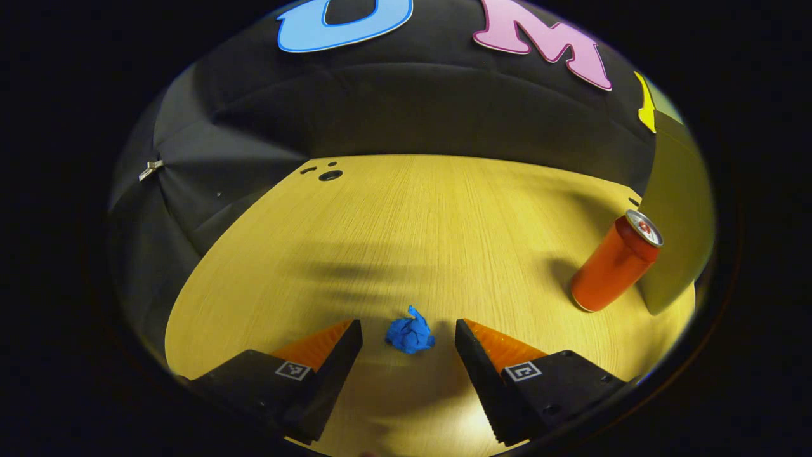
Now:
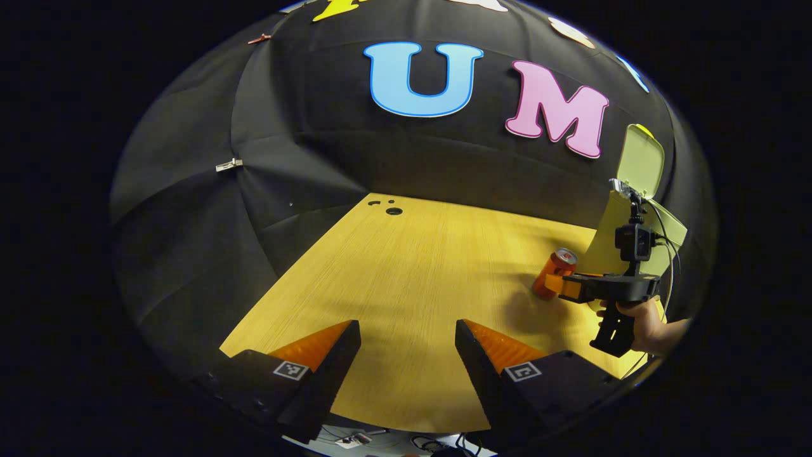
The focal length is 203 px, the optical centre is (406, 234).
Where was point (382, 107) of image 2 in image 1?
[289, 51]
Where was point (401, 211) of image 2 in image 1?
[340, 173]
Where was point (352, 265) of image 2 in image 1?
[246, 275]
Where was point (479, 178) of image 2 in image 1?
[450, 111]
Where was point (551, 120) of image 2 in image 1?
[538, 39]
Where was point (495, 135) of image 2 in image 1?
[463, 50]
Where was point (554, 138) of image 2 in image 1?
[550, 58]
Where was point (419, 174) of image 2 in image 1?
[359, 120]
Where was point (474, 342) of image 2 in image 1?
on the gripper
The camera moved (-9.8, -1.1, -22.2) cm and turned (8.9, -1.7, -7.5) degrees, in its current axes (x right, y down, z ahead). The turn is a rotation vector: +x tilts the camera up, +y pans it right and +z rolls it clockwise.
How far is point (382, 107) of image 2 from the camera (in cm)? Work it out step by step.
Match in image 1: (289, 51)
Lens distortion: too large to triangulate
Depth ≈ 47.9 cm
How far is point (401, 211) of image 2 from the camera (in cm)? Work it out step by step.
Match in image 1: (340, 173)
Lens distortion: too large to triangulate
Depth ≈ 65.2 cm
